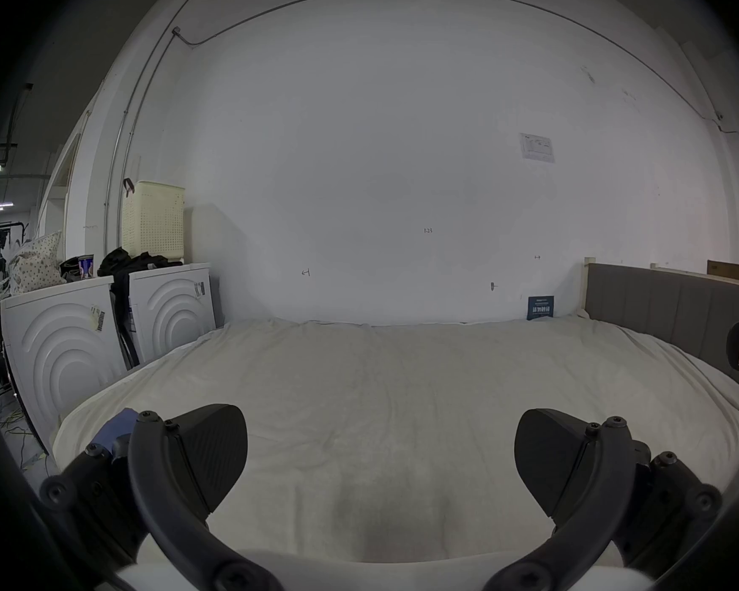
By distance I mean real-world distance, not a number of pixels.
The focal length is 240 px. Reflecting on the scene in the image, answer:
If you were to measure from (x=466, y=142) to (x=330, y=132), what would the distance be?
72.7 cm

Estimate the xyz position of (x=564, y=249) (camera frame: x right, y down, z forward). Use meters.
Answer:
(1.080, -0.254, 1.034)

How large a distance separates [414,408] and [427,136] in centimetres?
122.6

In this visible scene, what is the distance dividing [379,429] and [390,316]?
0.818 m

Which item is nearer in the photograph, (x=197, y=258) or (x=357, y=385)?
(x=357, y=385)

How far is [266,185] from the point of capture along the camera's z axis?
3.950 feet

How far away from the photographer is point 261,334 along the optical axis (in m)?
0.992

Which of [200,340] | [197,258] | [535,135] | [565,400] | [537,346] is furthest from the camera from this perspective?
[197,258]

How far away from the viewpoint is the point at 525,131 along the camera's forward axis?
0.950 m

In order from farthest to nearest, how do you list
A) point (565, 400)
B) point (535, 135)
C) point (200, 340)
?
point (535, 135), point (200, 340), point (565, 400)

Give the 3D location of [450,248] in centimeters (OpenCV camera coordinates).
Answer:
(39.8, -23.1, 113.3)

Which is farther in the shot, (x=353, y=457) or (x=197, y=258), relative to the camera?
(x=197, y=258)

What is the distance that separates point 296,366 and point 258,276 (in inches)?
31.36

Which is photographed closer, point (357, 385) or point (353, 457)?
point (353, 457)

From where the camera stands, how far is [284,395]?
0.548m

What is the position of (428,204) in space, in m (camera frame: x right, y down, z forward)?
(0.288, -0.451, 1.111)

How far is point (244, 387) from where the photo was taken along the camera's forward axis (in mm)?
568

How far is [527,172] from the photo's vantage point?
998 millimetres

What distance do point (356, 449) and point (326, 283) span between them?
0.958 metres

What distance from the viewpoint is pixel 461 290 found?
115.8 centimetres

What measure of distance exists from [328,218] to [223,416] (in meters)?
1.213

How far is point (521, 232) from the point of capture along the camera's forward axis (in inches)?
41.88

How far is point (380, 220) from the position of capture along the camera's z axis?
3.796ft
